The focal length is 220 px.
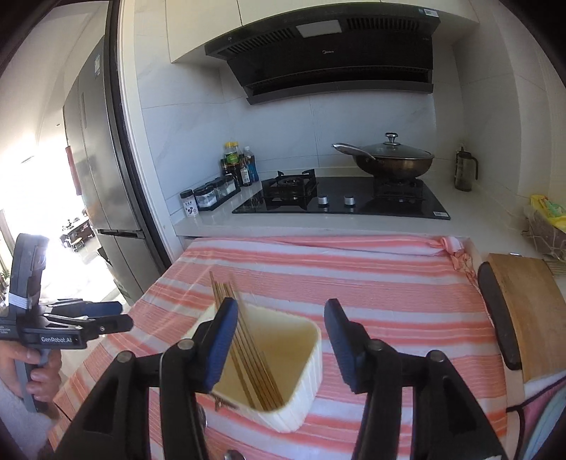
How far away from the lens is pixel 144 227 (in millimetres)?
805

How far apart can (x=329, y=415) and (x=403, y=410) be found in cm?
11.1

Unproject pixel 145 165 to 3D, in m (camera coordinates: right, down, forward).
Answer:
(-0.502, -0.296, 0.663)

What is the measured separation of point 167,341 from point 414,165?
0.83 meters

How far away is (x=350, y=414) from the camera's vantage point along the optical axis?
0.23 meters

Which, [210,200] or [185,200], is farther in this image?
[210,200]

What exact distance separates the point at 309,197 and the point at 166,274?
574 millimetres

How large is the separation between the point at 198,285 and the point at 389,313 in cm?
46.7

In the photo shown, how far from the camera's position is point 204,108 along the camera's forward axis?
0.91m

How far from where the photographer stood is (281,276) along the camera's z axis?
20.60 inches

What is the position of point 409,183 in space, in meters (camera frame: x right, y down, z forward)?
(0.461, -0.216, 0.649)

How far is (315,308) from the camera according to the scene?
421 millimetres

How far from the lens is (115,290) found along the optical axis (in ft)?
8.15

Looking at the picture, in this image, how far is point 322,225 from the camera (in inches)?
23.78

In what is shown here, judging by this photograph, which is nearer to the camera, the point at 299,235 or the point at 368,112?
the point at 299,235

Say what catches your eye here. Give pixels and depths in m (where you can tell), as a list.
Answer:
- chopsticks [248,346]
- fridge [102,184]: 0.839 m
- holder [311,357]: 0.206 m

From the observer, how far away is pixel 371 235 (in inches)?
20.90

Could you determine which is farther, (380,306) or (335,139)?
(335,139)
